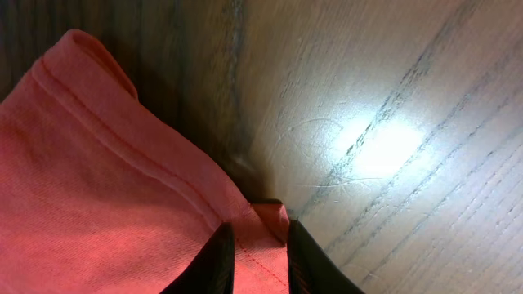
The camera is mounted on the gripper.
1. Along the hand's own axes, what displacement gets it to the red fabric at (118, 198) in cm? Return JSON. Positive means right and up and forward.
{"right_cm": -4.8, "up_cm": 1.7, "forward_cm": 0.3}
